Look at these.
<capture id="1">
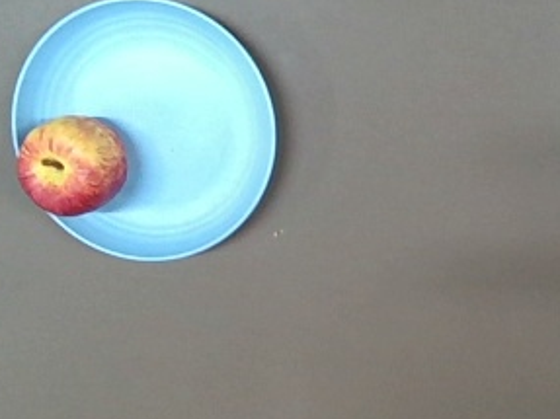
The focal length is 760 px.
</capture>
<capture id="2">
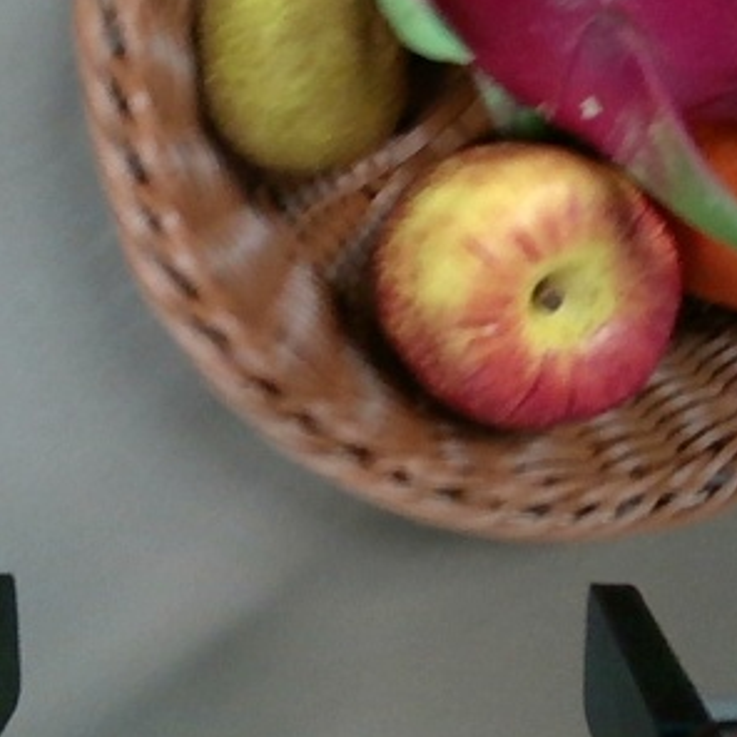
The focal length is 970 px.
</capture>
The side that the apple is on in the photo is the right.
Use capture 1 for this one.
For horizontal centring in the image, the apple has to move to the right.
